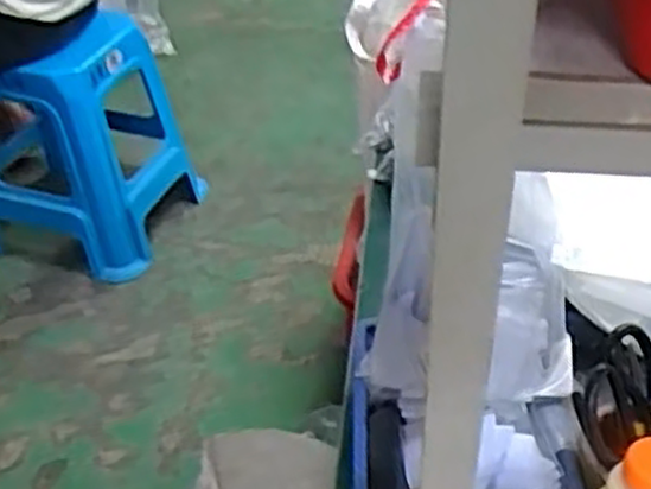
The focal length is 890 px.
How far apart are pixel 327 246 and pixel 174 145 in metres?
0.432

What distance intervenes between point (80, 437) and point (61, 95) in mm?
713

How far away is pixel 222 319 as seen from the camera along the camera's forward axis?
2012 mm

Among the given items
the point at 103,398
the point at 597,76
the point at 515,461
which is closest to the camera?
the point at 597,76

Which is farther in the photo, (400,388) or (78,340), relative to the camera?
(78,340)

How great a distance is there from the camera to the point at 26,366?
1.974 metres

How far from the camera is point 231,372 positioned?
72.73 inches

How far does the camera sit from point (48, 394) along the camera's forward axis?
6.271ft

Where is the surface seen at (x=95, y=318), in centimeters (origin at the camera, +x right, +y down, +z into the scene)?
(-49.7, 16.9, 206.9)

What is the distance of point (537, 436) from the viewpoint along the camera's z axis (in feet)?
2.364

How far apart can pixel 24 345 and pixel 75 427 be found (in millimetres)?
295

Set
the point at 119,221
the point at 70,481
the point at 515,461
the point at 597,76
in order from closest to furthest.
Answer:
the point at 597,76
the point at 515,461
the point at 70,481
the point at 119,221

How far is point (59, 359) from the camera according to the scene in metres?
1.988

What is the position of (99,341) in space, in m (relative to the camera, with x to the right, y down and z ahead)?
(-0.476, 0.212, 2.008)

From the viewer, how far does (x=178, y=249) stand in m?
2.227

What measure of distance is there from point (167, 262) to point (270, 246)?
242 millimetres

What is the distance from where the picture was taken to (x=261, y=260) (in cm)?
214.3

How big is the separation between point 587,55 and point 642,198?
457mm

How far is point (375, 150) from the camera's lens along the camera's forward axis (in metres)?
1.155

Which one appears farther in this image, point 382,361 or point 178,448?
point 178,448

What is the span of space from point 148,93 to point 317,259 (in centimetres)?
55.3

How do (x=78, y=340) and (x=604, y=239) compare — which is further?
(x=78, y=340)

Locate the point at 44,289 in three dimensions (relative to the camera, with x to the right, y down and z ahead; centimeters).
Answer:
(-61.6, 10.6, 212.3)
